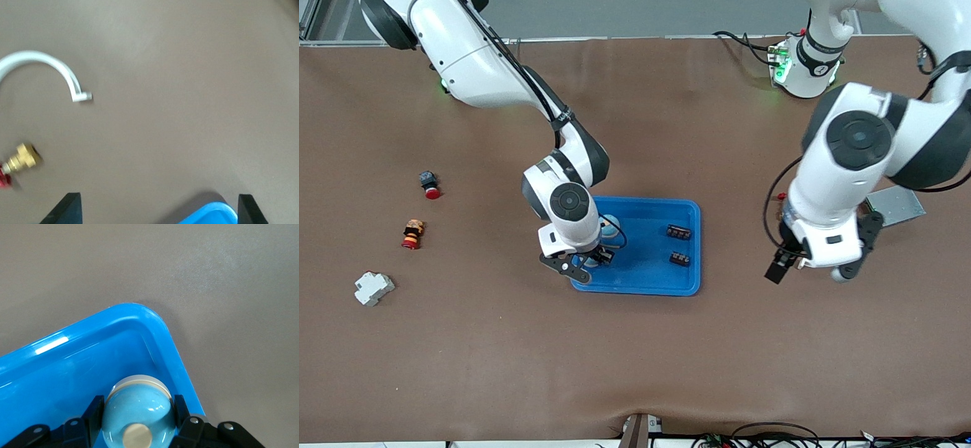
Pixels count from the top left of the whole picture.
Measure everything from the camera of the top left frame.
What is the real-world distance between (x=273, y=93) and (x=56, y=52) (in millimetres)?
391

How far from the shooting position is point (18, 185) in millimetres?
492

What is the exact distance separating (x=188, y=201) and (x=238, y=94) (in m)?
0.21

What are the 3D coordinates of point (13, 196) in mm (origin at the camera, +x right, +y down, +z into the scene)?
(-238, 150, 494)

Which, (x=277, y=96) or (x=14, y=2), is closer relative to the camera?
(x=277, y=96)

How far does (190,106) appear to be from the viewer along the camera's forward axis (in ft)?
1.53

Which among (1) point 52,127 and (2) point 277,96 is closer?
(2) point 277,96

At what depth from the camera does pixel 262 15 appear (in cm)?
45.3

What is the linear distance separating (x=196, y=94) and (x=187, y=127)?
6.0 cm

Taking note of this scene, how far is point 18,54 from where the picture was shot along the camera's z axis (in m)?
0.47

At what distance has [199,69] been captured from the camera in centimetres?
46.4

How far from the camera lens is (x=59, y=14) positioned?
0.48 meters

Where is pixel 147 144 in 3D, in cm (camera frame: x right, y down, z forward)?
(-0.2, 5.8, 47.4)

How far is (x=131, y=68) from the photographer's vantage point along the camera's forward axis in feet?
1.55

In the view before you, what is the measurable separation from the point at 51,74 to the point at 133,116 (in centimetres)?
16.3

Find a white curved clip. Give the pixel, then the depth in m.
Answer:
(31,56), 0.473 m

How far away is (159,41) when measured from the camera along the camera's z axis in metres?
0.47
